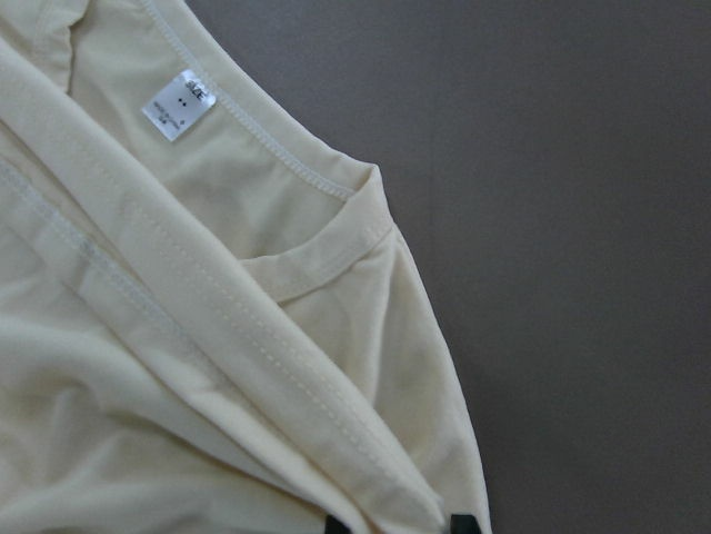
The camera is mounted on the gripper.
**Question:** How far off is the point at [322, 258] from whoever took this picture (millimeters)? Digits only.
**Answer:** 188

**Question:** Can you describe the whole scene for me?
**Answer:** A pale cream garment lies partly folded over itself on a plain dark surface, with its neckline and a small white label showing. Two dark tips, probably the gripper's, are just visible at the bottom edge by the folded fabric. The right side of the view is empty.

**Question:** camera to the spot at [316, 80] distance pls
[millimeters] Digits only.
**Answer:** 208

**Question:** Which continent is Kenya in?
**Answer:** Africa

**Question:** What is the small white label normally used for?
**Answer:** It tells people details such as the size of the item it is sewn into.

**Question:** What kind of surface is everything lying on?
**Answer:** A plain, dark grey-brown surface

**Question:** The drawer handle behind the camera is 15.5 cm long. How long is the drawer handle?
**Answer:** 15.5 cm

